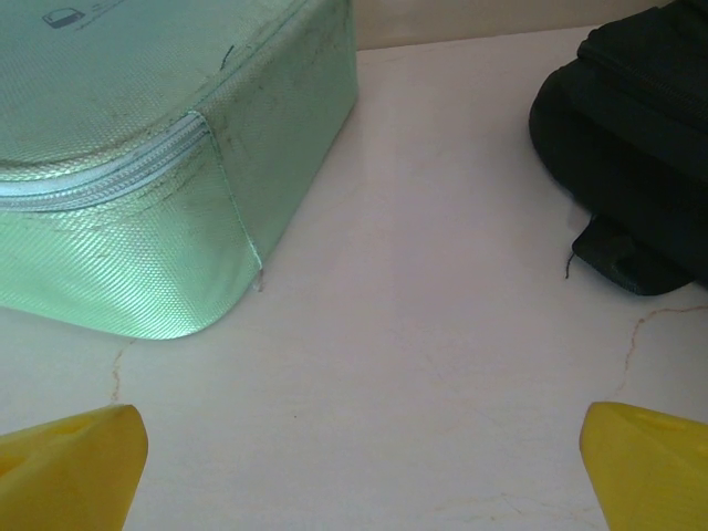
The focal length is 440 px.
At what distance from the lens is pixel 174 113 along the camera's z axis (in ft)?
0.498

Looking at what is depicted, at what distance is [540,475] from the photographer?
0.144 metres

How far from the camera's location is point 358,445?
155 millimetres

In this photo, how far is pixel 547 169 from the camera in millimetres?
249

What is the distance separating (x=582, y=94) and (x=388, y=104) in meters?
0.145

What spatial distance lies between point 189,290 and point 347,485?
0.319ft

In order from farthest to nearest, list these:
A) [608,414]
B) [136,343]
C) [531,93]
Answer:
[531,93]
[136,343]
[608,414]

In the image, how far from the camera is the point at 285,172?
225 mm

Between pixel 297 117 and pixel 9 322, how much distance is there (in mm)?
169

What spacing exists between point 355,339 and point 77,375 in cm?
11.8

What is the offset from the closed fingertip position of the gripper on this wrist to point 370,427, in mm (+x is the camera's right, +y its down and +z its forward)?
(4, 25, 65)

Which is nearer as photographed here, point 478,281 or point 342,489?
point 342,489

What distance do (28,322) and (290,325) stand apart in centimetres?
12.5

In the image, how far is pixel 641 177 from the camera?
19.4 centimetres

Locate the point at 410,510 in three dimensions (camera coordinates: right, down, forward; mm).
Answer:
(18, 80, 140)

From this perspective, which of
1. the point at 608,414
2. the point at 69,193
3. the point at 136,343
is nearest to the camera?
the point at 608,414

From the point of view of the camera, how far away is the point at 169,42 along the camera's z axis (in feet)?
0.598

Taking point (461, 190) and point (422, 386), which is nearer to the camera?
point (422, 386)

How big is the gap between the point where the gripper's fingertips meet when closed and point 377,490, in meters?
0.065

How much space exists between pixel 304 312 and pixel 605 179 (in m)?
0.156

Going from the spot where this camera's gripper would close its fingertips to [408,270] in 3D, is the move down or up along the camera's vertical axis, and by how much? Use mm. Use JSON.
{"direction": "up", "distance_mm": 32}

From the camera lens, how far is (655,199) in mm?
190

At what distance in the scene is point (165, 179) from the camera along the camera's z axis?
5.97 inches

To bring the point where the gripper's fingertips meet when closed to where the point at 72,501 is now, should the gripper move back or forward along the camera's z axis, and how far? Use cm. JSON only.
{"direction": "back", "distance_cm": 2.1}

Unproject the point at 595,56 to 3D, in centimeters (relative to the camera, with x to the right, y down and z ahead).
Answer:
(10.7, -9.3, 19.2)

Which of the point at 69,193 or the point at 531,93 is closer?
the point at 69,193

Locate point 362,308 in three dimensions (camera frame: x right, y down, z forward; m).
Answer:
(0.003, 0.019, 0.194)
